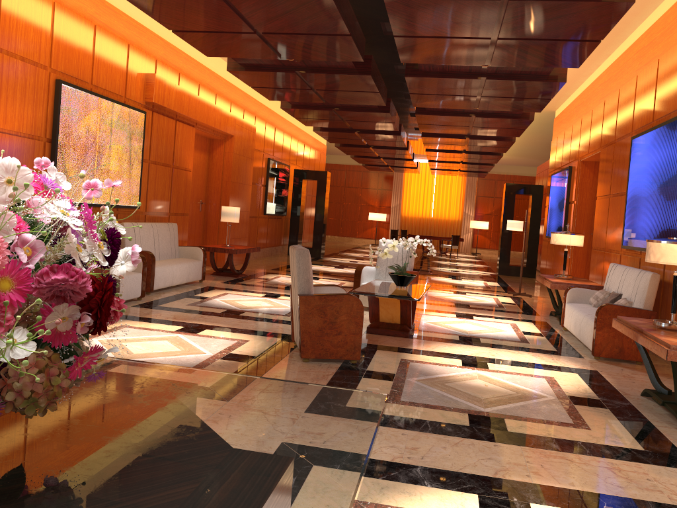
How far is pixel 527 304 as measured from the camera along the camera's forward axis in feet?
32.9

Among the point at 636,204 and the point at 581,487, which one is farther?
the point at 636,204

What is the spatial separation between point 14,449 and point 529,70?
7.73 m

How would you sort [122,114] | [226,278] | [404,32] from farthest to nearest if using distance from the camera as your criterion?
[226,278] > [122,114] > [404,32]

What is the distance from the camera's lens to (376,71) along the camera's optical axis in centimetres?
886

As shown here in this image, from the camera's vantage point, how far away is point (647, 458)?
11.2 feet

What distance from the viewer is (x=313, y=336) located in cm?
494

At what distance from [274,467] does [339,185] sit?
27.3m

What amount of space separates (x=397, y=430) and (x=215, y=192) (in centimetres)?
931

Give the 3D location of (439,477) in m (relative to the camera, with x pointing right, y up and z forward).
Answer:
(0.50, -1.24, 2.93)

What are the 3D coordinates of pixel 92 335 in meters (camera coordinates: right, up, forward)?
(-0.46, -0.19, 1.09)

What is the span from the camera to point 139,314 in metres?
6.49

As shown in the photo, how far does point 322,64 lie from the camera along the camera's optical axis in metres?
8.29

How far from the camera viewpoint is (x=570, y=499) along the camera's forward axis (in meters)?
2.81

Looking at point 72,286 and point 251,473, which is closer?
point 72,286

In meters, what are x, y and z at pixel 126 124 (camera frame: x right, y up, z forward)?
(-2.98, 1.50, 8.24)

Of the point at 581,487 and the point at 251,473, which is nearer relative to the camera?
the point at 251,473

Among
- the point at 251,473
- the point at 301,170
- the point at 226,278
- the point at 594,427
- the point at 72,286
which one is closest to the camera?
the point at 72,286

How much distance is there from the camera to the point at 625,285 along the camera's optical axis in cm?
659

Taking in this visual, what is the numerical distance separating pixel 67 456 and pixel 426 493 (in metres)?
2.01

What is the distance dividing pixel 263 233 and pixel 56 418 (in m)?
13.8

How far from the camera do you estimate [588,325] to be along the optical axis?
6.30m

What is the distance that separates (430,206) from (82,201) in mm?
21524
